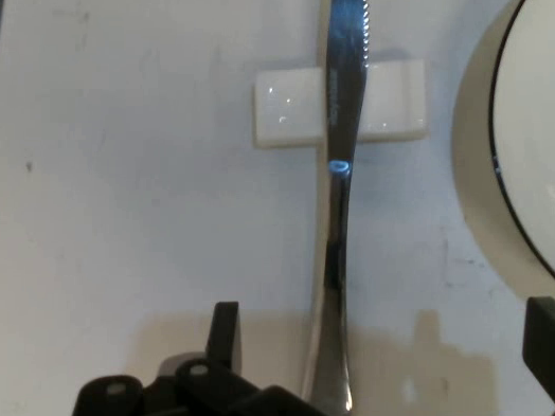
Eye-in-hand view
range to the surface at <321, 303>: 29 cm
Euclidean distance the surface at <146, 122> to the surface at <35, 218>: 7 cm
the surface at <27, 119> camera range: 31 cm
